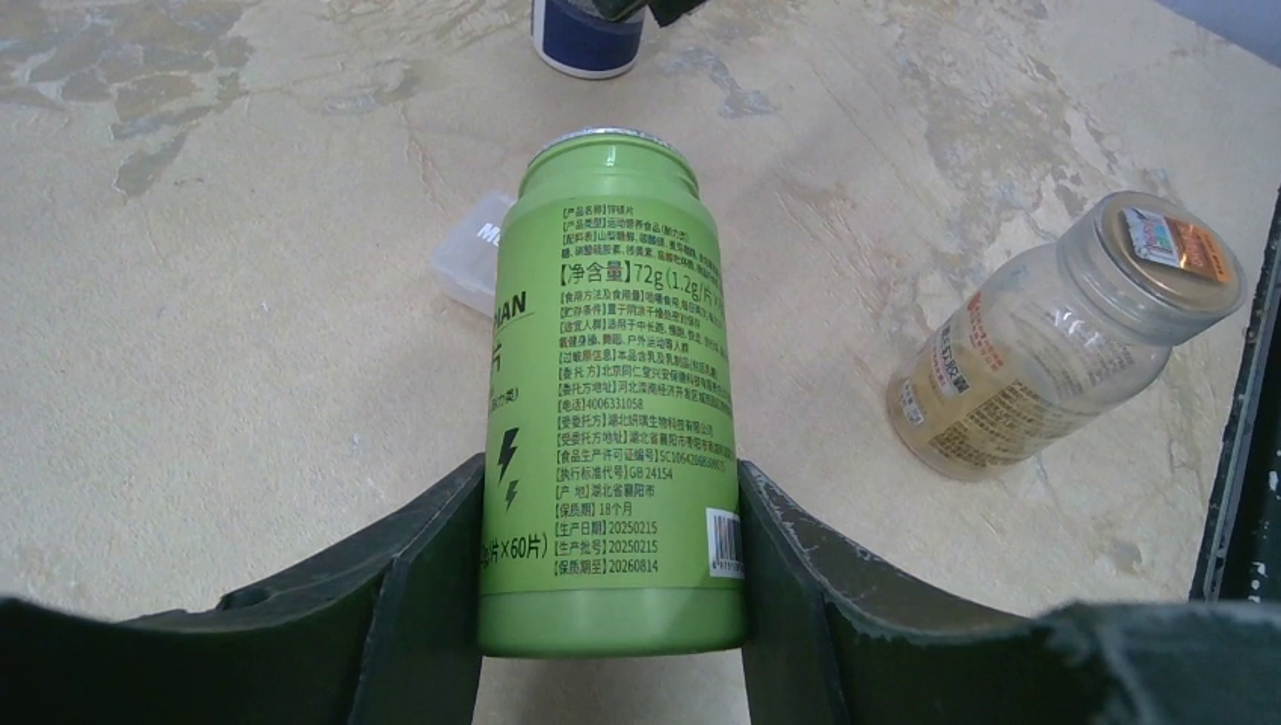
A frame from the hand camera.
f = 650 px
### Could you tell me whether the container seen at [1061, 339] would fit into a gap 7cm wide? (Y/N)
Y

